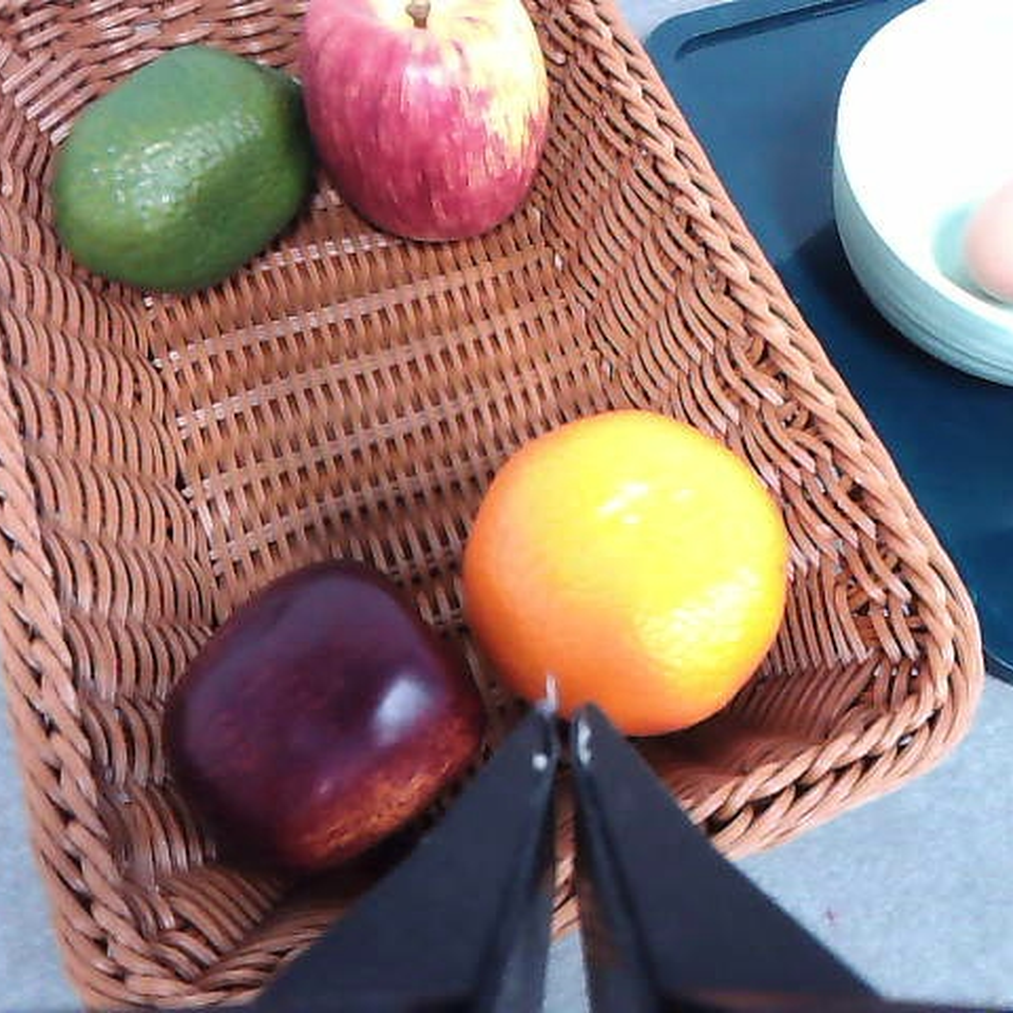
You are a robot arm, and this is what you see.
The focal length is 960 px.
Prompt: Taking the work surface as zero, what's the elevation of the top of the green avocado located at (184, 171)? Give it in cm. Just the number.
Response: 6.8

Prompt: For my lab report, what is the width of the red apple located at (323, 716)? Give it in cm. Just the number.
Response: 5.7

